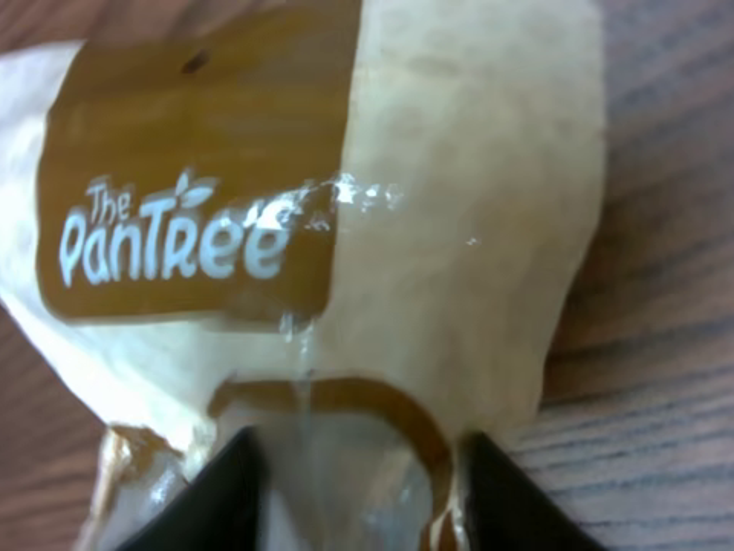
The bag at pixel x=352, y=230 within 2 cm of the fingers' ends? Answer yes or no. no
